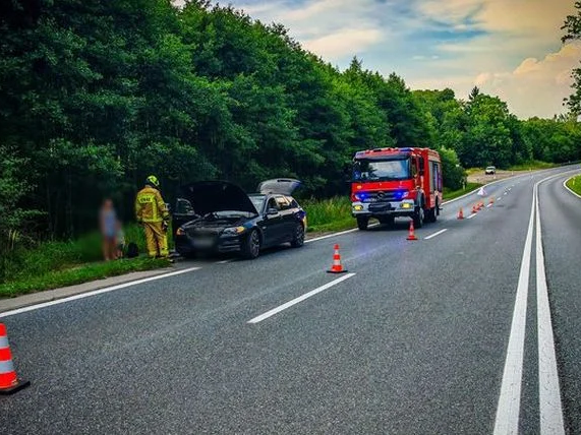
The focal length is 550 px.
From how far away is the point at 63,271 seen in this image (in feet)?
36.4

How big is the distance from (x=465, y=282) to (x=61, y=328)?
671cm

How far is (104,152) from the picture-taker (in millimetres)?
15401

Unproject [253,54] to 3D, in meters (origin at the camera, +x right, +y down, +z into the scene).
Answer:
(-2.08, -9.26, 31.25)

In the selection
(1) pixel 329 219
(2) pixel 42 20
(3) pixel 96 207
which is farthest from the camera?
(1) pixel 329 219

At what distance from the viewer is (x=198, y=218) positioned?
46.0 feet

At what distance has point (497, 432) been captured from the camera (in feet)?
12.2

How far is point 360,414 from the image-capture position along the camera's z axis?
13.2ft

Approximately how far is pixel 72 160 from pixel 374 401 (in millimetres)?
12689

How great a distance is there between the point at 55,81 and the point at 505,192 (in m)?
53.0

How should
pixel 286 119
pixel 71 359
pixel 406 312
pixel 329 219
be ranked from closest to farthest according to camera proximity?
pixel 71 359 < pixel 406 312 < pixel 329 219 < pixel 286 119

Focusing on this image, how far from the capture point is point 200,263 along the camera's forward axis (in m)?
12.9

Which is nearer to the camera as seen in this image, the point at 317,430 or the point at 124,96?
the point at 317,430

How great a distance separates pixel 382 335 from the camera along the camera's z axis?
6.23m

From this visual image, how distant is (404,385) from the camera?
4.61 m

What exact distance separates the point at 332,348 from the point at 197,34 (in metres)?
25.4

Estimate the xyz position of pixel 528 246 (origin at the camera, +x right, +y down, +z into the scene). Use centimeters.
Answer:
(666, 81, 1557)

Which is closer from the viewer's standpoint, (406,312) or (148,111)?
(406,312)

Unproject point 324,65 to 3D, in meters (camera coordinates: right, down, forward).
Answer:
(3.39, -15.42, 55.98)

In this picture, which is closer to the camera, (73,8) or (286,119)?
(73,8)

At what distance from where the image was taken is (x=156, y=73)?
20.2 m

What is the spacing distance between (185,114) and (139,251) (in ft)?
25.8

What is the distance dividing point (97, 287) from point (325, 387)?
20.6ft
